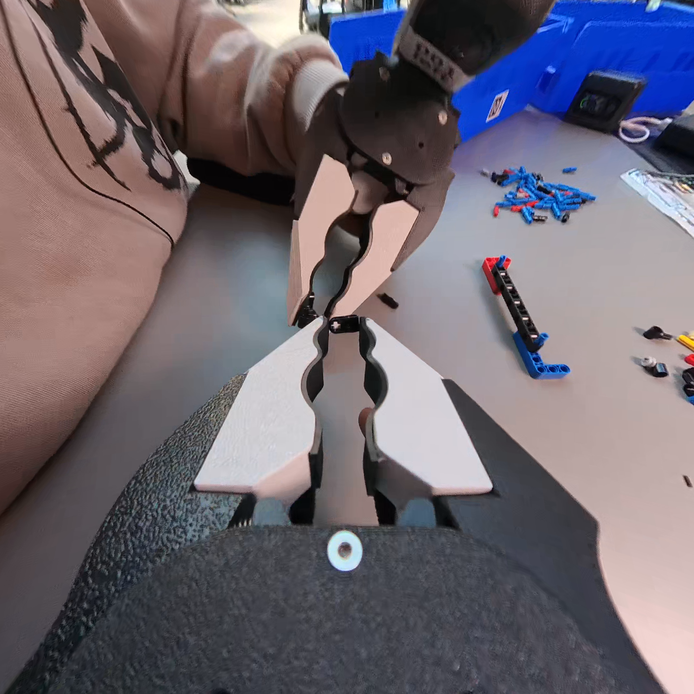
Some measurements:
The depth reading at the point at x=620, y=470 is 166 millimetres.
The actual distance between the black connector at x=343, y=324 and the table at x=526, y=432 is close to 132 millimetres.
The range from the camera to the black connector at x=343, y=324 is 146 millimetres.
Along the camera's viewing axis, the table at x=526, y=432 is 178 millimetres out.
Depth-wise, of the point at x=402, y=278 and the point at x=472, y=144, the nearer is the point at x=402, y=278.
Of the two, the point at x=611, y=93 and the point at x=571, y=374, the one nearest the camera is the point at x=571, y=374.
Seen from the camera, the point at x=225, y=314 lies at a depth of 228 millimetres.
